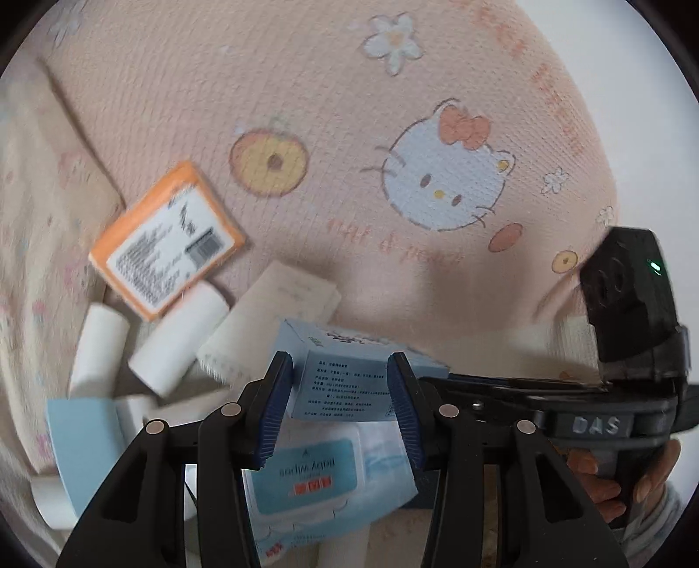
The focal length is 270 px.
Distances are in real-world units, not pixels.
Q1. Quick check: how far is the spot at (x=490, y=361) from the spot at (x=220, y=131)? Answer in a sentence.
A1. From the spot at (x=490, y=361) to the spot at (x=220, y=131) it is 0.491 m.

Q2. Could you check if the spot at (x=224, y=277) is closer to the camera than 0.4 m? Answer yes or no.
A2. yes

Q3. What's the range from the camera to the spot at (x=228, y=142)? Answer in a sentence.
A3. The spot at (x=228, y=142) sits 0.175 m from the camera.

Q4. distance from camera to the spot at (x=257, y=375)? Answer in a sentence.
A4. In this image, the depth of the spot at (x=257, y=375) is roughly 0.189 m.

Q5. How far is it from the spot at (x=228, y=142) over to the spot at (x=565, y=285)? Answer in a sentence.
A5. The real-world distance between the spot at (x=228, y=142) and the spot at (x=565, y=285) is approximately 0.615 m.

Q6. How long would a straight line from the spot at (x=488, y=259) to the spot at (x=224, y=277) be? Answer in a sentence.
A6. The spot at (x=488, y=259) and the spot at (x=224, y=277) sit about 0.349 m from each other.

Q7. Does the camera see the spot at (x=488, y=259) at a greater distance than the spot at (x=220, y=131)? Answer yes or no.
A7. yes

